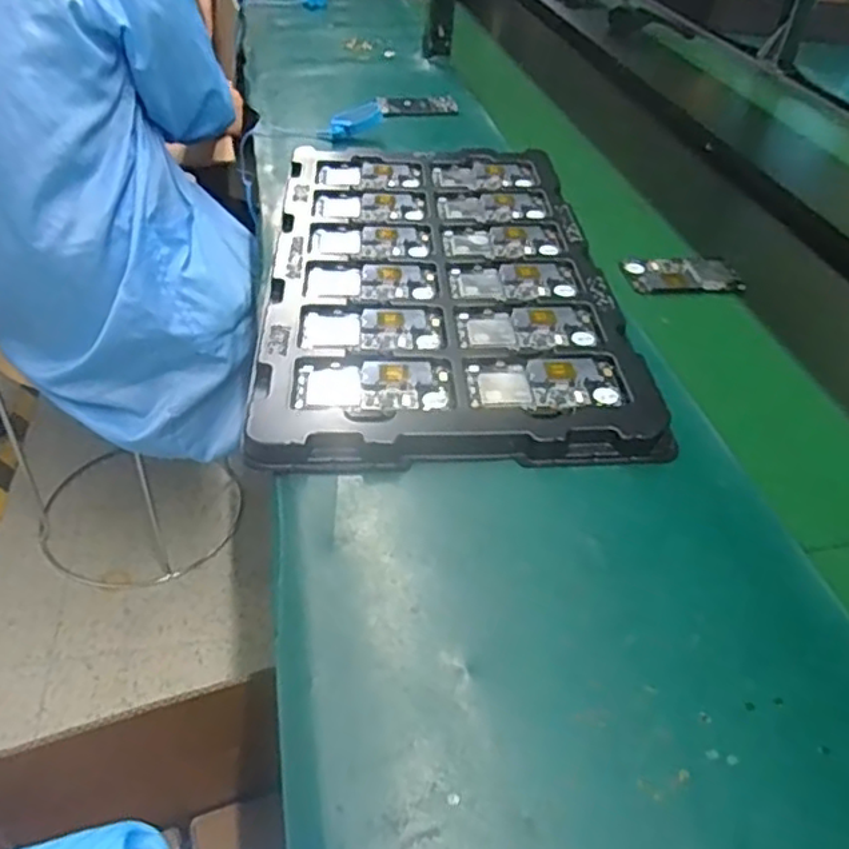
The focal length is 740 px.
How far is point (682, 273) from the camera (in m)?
0.79
